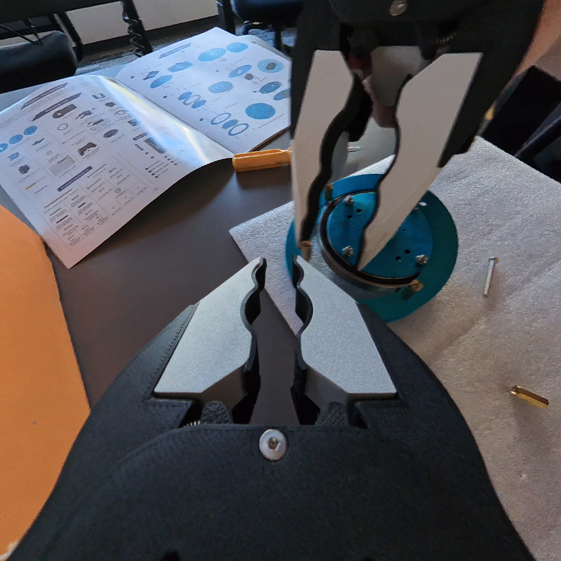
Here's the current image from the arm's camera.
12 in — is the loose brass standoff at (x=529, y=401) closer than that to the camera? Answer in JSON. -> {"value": true}
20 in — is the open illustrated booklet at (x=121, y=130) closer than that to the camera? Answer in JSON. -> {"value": true}
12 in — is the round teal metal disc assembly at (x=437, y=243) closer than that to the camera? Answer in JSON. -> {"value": true}
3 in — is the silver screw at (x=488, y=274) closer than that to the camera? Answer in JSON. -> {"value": false}
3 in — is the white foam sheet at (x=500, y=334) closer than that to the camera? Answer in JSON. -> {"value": false}
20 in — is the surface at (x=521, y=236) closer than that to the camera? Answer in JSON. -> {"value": true}
